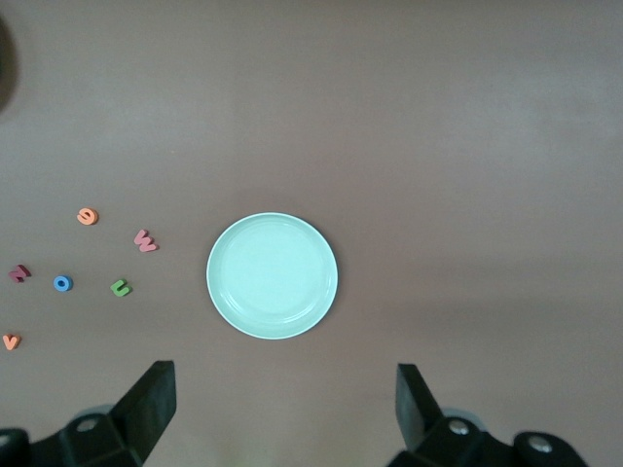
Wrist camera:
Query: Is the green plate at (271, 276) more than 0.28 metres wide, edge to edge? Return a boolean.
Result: False
